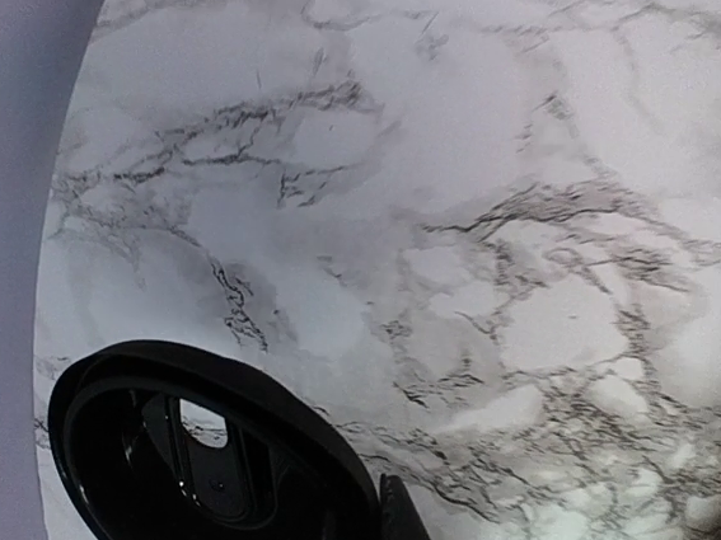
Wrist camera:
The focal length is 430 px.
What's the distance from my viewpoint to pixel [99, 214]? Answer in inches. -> 7.4 inches from the camera.
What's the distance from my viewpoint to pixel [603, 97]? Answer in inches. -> 6.3 inches from the camera.
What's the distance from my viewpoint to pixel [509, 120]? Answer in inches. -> 6.5 inches from the camera.
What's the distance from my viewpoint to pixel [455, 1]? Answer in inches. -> 6.6 inches from the camera.
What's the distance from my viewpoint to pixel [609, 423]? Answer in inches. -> 6.3 inches from the camera.
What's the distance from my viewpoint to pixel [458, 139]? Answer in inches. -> 6.6 inches from the camera.
